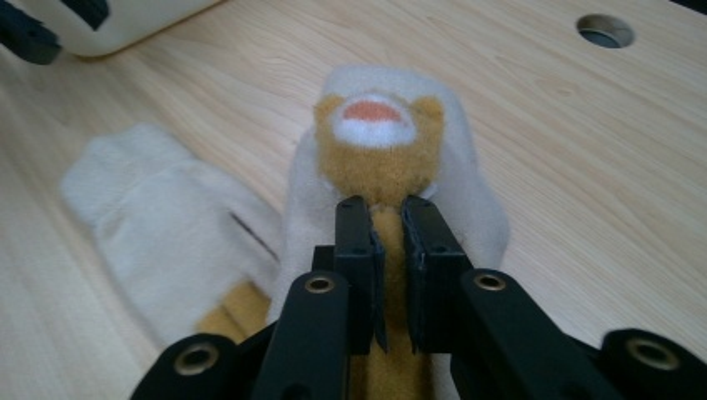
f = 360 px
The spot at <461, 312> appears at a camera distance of 6.8 cm.
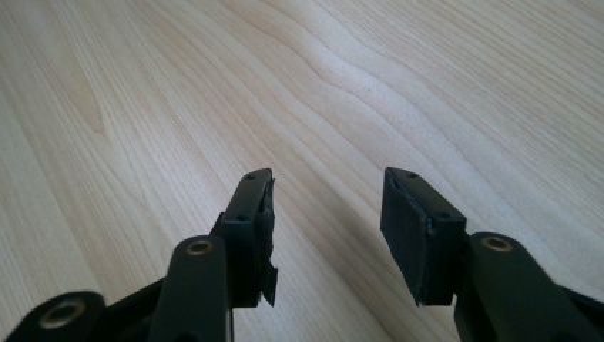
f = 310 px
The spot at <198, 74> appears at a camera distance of 16.7 cm.
